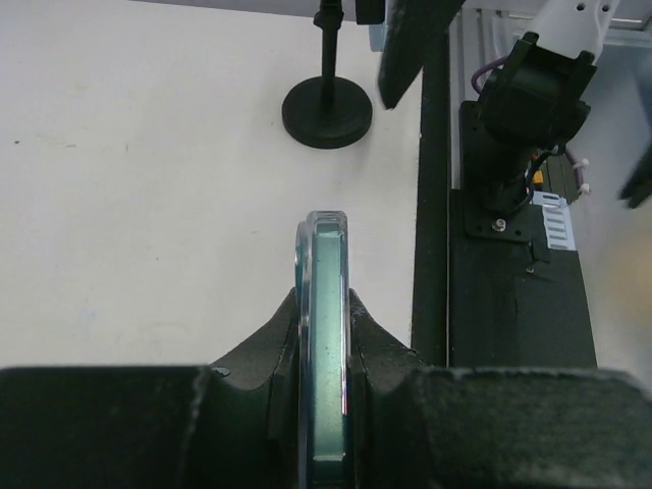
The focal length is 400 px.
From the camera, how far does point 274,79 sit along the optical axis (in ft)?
1.727

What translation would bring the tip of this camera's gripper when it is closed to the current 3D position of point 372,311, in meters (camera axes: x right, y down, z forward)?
(0.044, 0.040, 0.234)

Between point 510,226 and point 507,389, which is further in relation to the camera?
point 510,226

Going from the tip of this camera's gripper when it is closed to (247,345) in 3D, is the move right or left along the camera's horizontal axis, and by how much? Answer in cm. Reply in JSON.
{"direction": "left", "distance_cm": 1.7}

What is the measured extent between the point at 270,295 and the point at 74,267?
0.200m

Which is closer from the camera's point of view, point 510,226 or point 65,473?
point 65,473

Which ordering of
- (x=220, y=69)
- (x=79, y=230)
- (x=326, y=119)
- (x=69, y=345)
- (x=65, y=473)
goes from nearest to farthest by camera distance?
(x=65, y=473), (x=69, y=345), (x=79, y=230), (x=326, y=119), (x=220, y=69)

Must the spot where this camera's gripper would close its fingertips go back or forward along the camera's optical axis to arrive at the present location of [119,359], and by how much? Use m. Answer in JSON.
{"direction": "forward", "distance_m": 0.207}

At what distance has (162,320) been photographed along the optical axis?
0.374m

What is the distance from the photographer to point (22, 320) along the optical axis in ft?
1.215

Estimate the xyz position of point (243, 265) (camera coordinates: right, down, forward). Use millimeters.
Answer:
(-85, 14, 402)

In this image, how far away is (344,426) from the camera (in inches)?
3.18

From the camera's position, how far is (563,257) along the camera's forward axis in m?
0.407

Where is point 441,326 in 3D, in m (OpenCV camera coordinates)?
(0.108, 0.072, 0.380)

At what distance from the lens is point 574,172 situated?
46.2 cm

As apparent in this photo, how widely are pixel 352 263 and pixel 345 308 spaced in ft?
1.018

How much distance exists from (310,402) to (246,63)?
549mm

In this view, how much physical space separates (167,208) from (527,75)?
14.58 inches

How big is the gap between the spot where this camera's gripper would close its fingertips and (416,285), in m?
0.265

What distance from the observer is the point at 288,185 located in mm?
448

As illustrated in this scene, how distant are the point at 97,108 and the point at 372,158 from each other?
35.1 centimetres

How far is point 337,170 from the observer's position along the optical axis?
1.508ft

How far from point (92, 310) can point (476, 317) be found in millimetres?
365

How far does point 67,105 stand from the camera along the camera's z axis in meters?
0.500

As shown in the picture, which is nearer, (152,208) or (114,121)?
(152,208)

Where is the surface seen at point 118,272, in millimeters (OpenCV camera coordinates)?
(-209, 21, 395)

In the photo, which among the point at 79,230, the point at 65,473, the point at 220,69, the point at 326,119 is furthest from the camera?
the point at 220,69
